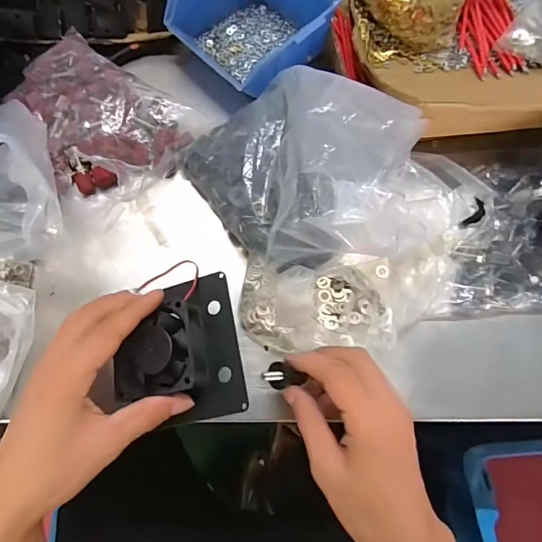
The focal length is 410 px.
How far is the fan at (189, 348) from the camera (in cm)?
28.3
